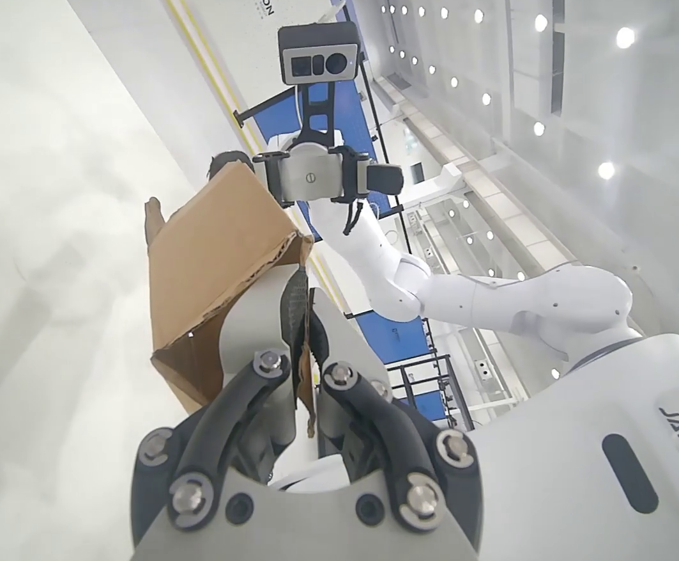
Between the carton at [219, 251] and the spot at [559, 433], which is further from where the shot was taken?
The spot at [559, 433]
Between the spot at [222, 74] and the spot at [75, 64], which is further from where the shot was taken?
The spot at [222, 74]
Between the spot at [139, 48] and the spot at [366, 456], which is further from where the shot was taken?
The spot at [139, 48]
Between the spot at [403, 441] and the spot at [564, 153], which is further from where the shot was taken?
The spot at [564, 153]
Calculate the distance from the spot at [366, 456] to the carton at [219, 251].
0.095 m
